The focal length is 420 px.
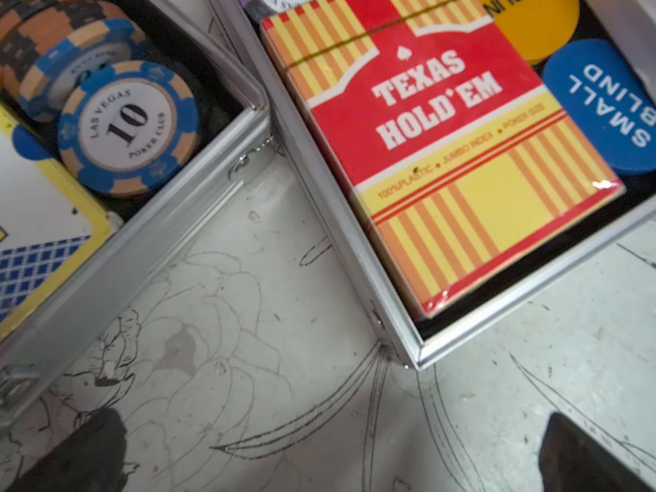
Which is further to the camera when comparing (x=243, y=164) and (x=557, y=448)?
(x=243, y=164)

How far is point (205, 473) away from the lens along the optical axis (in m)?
0.125

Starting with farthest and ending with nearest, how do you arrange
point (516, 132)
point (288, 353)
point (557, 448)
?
point (288, 353), point (516, 132), point (557, 448)

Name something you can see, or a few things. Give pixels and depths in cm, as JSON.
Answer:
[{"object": "blue small blind disc", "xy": [609, 110], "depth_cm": 12.9}]

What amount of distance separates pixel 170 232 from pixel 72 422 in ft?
0.190

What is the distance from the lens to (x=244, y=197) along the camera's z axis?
5.64 inches

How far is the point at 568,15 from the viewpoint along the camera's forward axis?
5.42 inches

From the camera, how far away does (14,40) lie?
4.16 inches

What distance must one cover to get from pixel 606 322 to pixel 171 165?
0.475 feet

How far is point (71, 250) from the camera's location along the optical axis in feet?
0.352

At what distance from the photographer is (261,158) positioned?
14.1 cm

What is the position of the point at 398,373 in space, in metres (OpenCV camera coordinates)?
(0.022, 0.036, 0.133)

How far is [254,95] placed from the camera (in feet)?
0.392

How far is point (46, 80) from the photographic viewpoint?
0.356 ft

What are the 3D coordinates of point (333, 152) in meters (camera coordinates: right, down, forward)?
(0.001, -0.024, 0.111)

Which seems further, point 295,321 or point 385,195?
point 295,321

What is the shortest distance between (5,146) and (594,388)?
18.3 centimetres
